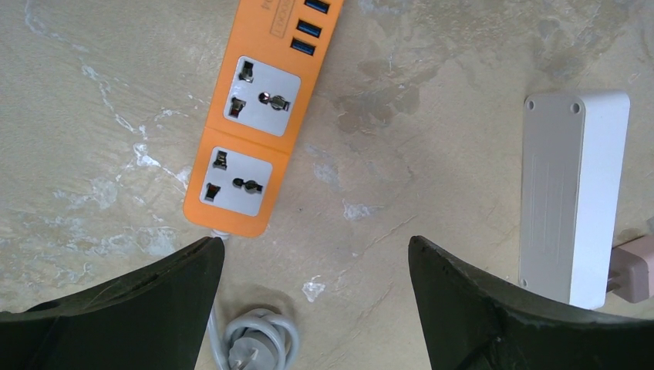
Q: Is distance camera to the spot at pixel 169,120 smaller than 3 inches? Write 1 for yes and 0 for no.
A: 0
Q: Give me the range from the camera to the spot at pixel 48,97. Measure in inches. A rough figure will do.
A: 7 inches
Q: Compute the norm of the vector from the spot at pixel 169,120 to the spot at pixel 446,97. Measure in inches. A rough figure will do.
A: 7 inches
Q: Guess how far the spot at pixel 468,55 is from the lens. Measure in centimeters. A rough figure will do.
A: 22 centimeters
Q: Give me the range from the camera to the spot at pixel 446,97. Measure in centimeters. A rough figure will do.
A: 22 centimeters
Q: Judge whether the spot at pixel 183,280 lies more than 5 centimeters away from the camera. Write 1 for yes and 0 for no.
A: 1
